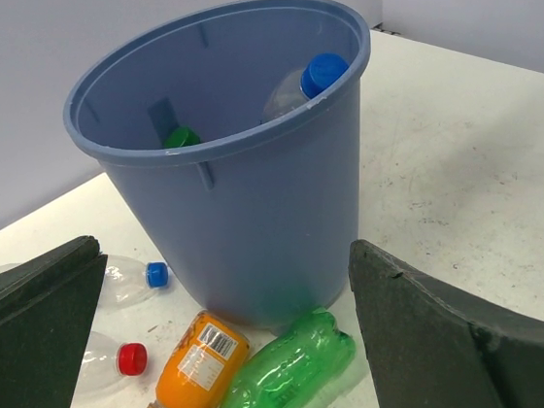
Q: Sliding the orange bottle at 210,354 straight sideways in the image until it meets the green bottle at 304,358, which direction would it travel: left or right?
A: right
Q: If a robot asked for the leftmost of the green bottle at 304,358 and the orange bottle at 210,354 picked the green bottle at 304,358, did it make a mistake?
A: yes
